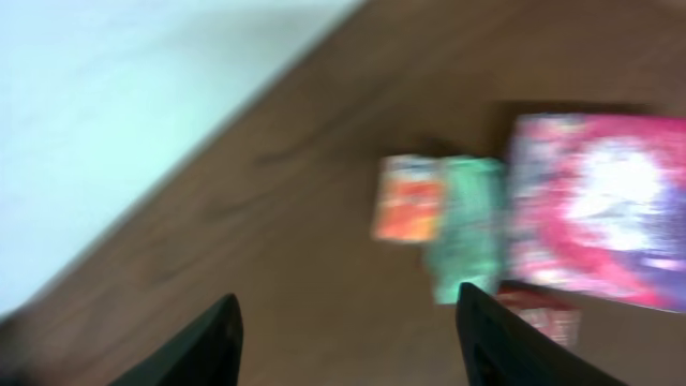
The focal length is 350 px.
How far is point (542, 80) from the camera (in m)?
0.324
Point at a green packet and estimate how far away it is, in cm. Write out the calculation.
Pixel: (463, 258)
Edge pixels: (438, 230), (501, 230)
Apparent size = 501 - 438 = 63 px
True size ≈ 4.6 cm
Depth = focal length * true size / apparent size = 350 * 4.6 / 63 = 25.6 cm
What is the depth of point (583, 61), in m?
0.319
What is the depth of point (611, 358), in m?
0.253
